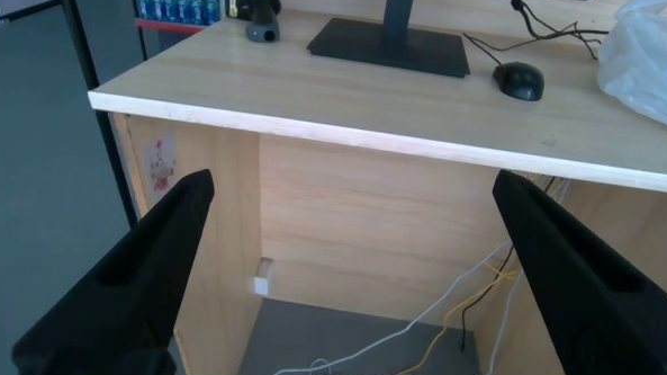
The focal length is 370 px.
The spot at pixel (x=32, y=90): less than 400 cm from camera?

yes

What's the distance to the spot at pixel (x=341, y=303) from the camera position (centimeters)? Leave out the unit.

129.1

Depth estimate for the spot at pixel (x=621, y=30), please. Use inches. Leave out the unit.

21.0

